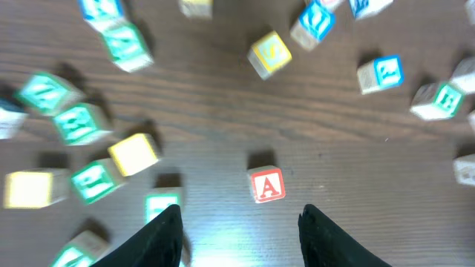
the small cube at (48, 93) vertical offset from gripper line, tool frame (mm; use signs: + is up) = 12
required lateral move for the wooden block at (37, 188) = left
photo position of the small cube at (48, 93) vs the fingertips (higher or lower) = higher
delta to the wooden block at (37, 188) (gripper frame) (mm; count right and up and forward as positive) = -174, -61, 93
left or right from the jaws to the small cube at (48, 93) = left
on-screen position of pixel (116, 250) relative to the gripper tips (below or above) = below
